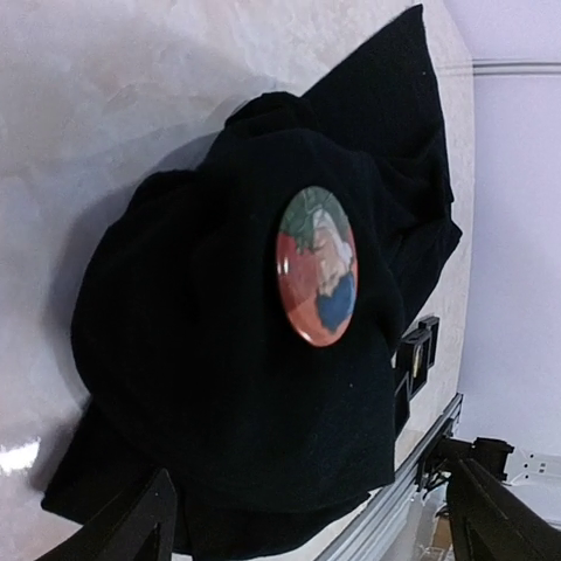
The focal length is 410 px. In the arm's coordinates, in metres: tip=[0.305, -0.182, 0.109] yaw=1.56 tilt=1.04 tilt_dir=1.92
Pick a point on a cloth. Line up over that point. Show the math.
Cloth: pixel (269, 427)
Where the gripper would land: (236, 462)
Gap right in the picture ≈ 0.008 m
Gap up in the picture ≈ 0.010 m
Picture right, in the arm's axes = (cos(yaw), sin(yaw)) = (cos(1.56), sin(1.56)) = (0.011, 1.000)
Picture up, in the arm's axes = (-sin(yaw), cos(yaw)) = (-1.000, 0.011)
Move = gap right × picture right + gap up × picture up = 0.008 × (0.011, 1.000) + 0.010 × (-1.000, 0.011) = (-0.010, 0.008) m
New position = tip + move = (0.305, -0.182) + (-0.010, 0.008) = (0.295, -0.174) m
Distance to move = √((-0.010)² + 0.008²) = 0.013 m
Lined up before moving (within 0.02 m)? 0.013 < 0.02, so yes
